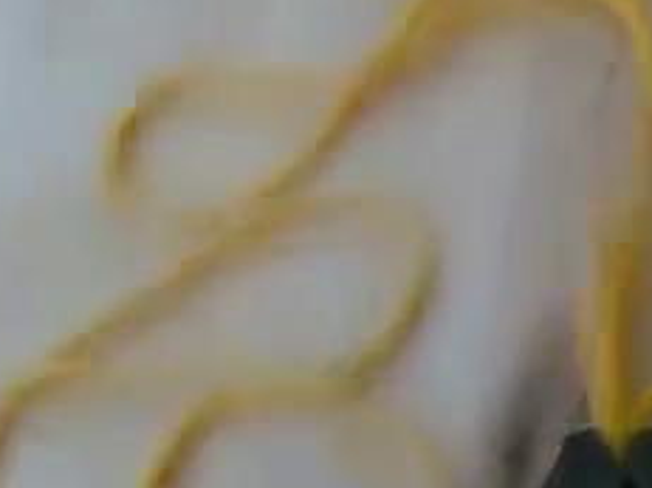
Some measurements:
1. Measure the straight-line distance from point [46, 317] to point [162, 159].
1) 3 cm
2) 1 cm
1
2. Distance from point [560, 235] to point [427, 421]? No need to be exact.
3 cm
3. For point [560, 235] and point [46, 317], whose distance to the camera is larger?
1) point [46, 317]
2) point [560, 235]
1
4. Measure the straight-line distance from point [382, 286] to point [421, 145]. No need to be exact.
2 cm
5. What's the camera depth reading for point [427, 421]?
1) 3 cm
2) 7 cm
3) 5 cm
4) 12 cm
4
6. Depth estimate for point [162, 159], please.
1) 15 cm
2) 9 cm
1
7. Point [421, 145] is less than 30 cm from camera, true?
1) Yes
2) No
1
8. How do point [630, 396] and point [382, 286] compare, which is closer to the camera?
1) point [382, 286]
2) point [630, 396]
2
